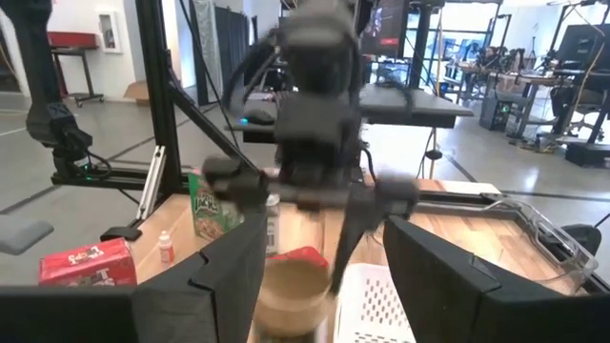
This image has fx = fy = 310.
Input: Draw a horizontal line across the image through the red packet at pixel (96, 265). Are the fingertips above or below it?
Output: The fingertips appear above the red packet at pixel (96, 265) in the image.
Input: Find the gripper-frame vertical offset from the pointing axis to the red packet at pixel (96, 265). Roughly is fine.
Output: It's 13 cm down.
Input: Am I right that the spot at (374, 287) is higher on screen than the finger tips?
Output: No.
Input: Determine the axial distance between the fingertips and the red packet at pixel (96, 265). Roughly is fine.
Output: It's 14 cm.
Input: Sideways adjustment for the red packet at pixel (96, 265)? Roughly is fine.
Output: Estimate: 20 cm to the left.
